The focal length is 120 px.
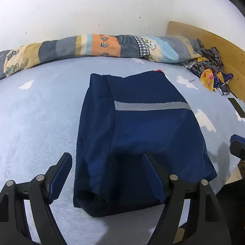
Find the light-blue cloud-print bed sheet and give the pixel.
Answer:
(18,122)

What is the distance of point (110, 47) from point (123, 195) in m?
0.695

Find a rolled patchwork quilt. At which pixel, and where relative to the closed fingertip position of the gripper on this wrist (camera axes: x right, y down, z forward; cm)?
(93, 47), offset (-13.1, -47.1, 42.3)

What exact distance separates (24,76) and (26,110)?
0.337 meters

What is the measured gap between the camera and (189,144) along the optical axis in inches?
7.72

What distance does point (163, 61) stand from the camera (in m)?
0.683

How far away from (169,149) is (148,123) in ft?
0.205

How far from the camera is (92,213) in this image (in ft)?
0.379

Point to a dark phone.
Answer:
(238,107)

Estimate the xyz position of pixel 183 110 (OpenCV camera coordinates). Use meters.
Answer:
(0.147, -0.029, 0.250)

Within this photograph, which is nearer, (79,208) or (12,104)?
(79,208)

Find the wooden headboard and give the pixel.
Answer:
[235,62]

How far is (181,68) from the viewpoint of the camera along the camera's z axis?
2.317 feet

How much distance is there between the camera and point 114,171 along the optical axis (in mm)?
150

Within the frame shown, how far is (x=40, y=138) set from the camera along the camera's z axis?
0.703 feet

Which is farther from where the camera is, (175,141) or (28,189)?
(175,141)

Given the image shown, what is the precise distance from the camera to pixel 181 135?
0.205 meters

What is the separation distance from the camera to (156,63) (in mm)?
659

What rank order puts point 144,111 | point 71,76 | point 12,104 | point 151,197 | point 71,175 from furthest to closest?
point 71,76 > point 12,104 > point 144,111 > point 71,175 > point 151,197

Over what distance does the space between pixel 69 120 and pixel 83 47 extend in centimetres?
50.9

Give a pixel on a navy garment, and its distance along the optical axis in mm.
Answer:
[141, 132], 196 mm

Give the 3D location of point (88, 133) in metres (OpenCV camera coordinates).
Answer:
(-0.054, 0.018, 0.180)
